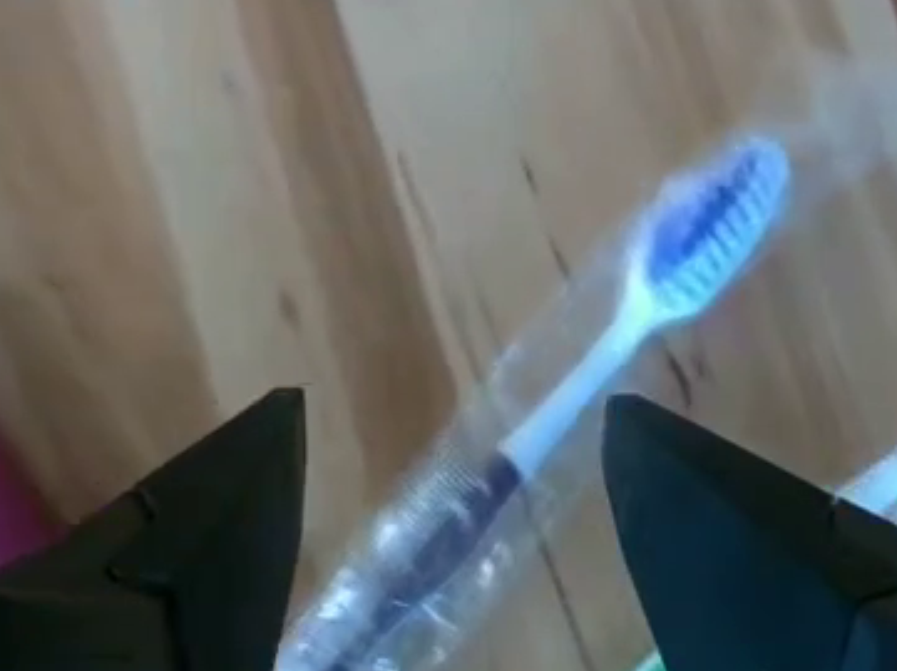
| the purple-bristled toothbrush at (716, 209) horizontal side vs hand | right |
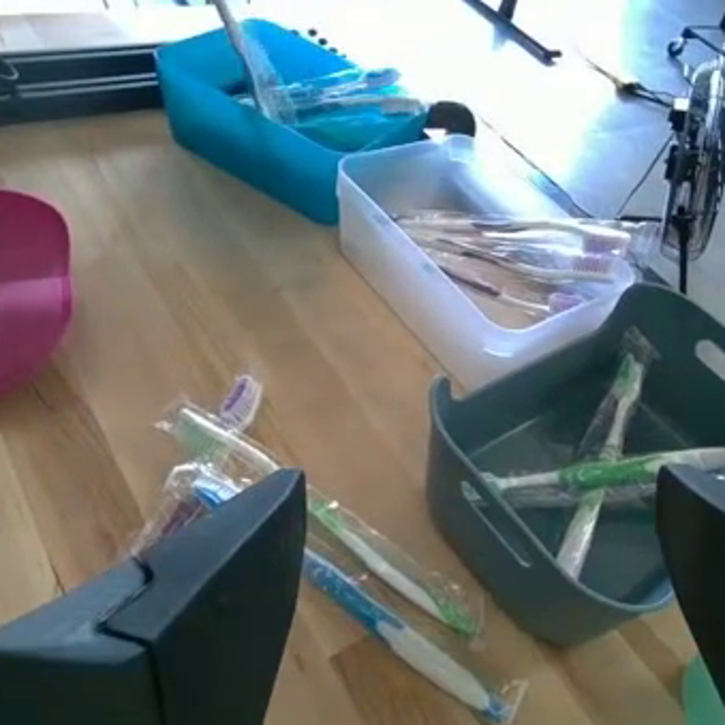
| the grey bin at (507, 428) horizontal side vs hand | right |
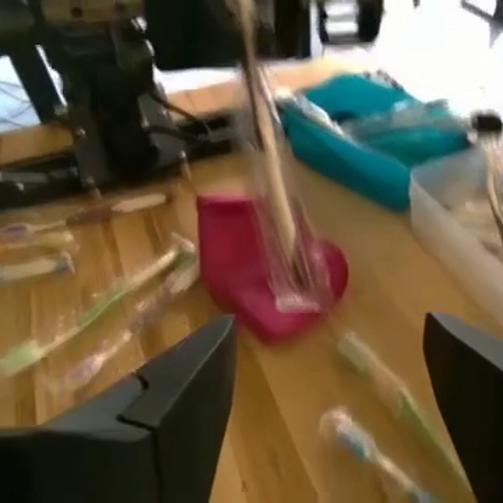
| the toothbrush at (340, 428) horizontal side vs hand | right |
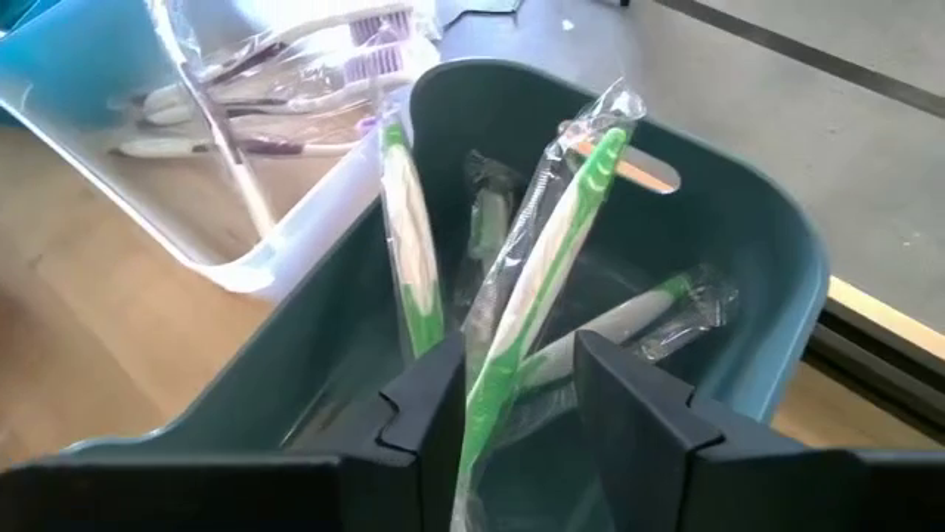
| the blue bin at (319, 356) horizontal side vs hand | left |
